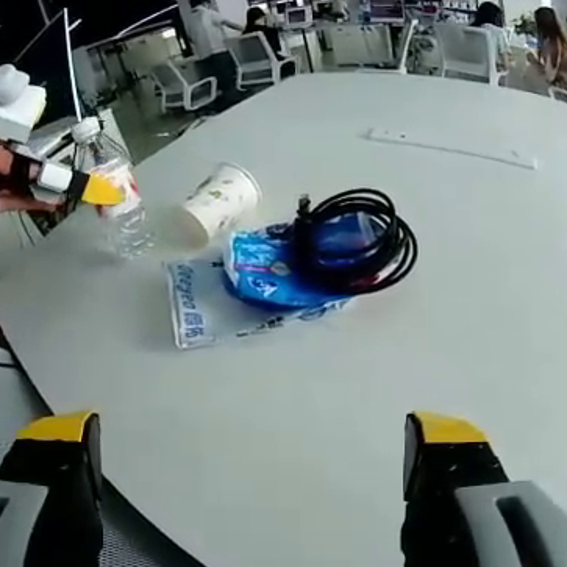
[request] Numbering the items starting from the image's left edge, which gets number 1, the white paper cup or the bottle at column 100, row 155?
[reply] the bottle
[request] If I crop a thin strip at a time from the left side, which of the white paper cup or the bottle at column 100, row 155 stays in the picture longer?
[reply] the white paper cup
